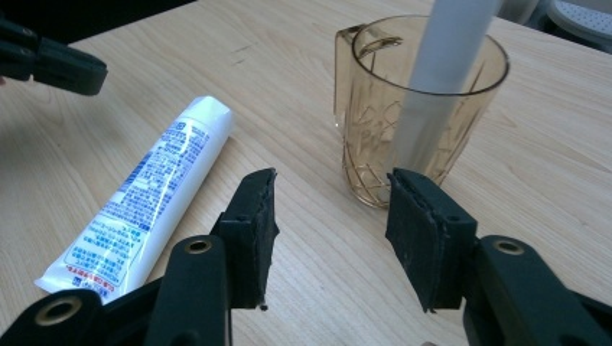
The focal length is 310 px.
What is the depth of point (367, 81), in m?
0.15
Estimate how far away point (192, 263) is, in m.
0.06
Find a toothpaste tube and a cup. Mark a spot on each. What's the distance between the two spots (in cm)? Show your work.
Toothpaste tube: pixel (104, 264), depth ≈ 17.8 cm
Cup: pixel (377, 46), depth ≈ 19.4 cm
Difference across the image ≈ 20.6 cm
Depth difference = 19.4 - 17.8 = 1.6 cm
Total distance = √(difference across the image² + depth difference²) = √(20.6² + 1.6²) = 20.7 cm
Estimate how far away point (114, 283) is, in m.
0.17
